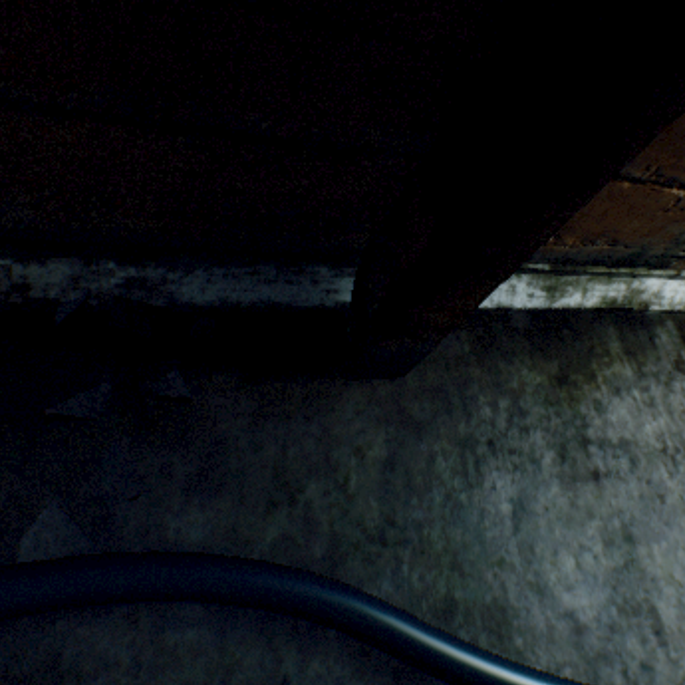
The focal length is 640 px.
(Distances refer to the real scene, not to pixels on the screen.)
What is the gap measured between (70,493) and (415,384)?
89 cm

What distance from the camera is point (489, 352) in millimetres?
2009

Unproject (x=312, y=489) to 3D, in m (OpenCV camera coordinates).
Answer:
(-0.06, 0.36, 1.67)

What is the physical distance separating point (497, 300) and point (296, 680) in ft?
3.84

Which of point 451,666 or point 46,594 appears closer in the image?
point 46,594

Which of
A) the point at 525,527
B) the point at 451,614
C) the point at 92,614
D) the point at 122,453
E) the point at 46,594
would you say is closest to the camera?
the point at 46,594

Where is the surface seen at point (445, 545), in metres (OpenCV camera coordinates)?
(0.28, 0.52, 1.72)

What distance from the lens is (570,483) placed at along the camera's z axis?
190 centimetres

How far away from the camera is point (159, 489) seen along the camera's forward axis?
1.58 m

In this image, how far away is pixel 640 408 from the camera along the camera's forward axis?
2.11 metres

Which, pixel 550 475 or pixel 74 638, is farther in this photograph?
pixel 550 475

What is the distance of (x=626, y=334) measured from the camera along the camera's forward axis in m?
2.23

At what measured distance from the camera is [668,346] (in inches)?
89.5

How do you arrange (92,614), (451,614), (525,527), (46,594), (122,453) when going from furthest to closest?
(525,527), (451,614), (122,453), (92,614), (46,594)

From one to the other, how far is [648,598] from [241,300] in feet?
4.71

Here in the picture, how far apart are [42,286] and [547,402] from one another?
4.73 ft

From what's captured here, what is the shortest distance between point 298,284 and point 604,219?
0.92 metres

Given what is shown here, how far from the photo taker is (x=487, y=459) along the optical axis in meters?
1.85

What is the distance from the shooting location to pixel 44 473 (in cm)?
152

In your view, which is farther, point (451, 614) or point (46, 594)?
point (451, 614)

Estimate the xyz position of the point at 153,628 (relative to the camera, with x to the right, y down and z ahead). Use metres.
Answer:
(-0.37, 0.57, 1.47)

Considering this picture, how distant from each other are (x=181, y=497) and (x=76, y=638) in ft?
1.03

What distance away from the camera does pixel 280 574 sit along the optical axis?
1.49 metres
